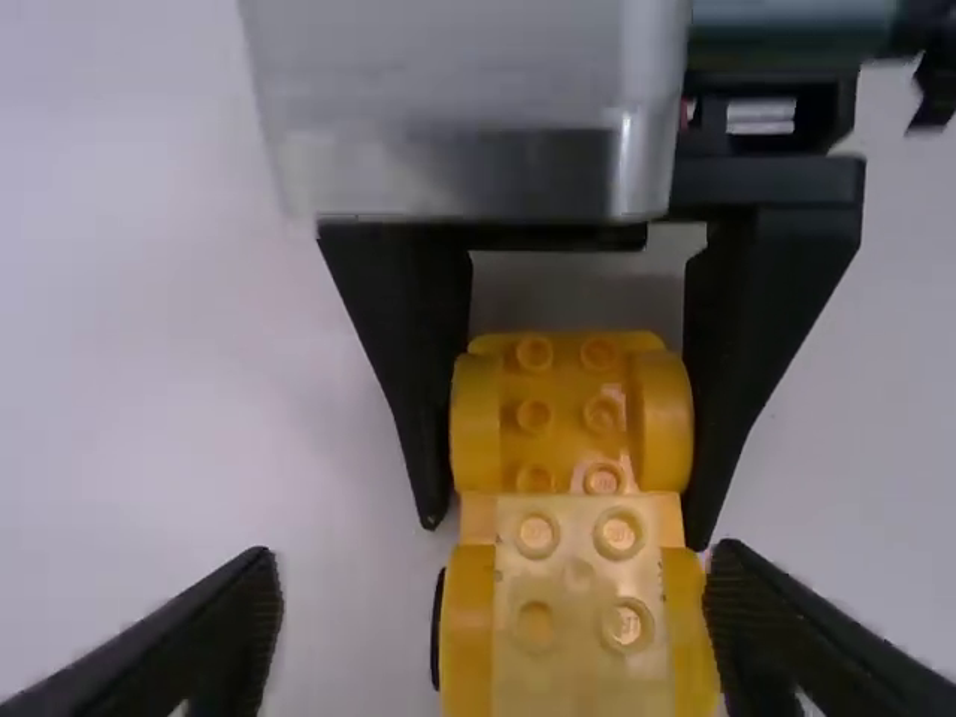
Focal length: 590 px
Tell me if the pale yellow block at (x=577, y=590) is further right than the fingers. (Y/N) Y
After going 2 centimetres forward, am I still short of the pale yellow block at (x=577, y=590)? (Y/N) N
